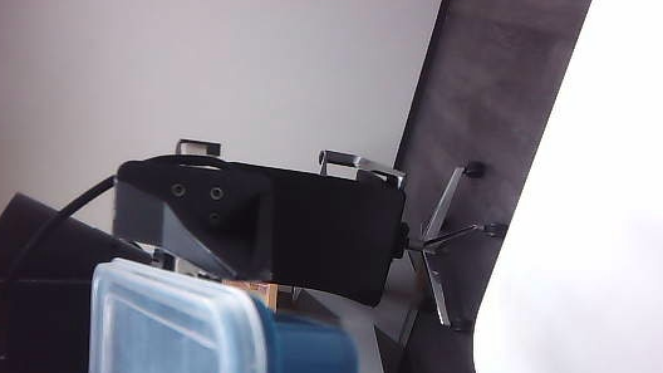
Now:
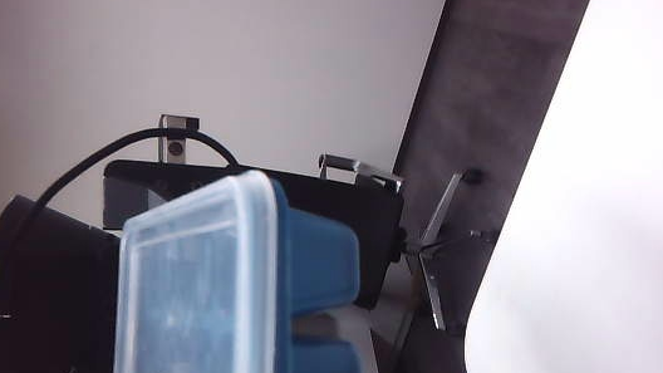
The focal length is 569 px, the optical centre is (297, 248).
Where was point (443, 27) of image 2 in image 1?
[443, 18]
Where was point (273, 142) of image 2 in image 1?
[273, 139]
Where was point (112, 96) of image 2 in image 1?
[110, 95]
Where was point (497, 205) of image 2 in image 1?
[501, 199]
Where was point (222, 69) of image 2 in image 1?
[221, 66]
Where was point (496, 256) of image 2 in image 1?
[503, 258]
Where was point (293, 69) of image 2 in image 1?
[291, 65]
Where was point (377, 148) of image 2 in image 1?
[377, 141]
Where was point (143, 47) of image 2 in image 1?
[140, 45]
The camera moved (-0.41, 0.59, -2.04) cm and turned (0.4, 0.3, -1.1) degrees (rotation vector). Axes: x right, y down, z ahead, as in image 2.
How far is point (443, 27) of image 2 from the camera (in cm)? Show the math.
Same point in image 1: (443, 18)
Lens distortion: small
Without the rotation = (443, 18) rotated by (-0.4, -0.3, 1.1) degrees = (444, 26)
Shift in x = 444 - 443 = 1 px, too small to triangulate
Estimated depth ≈ 338.2 cm
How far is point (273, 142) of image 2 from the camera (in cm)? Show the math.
Same point in image 1: (273, 139)
Lens distortion: small
Without the rotation = (273, 139) rotated by (-0.4, -0.3, 1.1) degrees = (272, 143)
Shift in x = 272 - 273 = -1 px, too small to triangulate
Estimated depth ≈ 348.6 cm
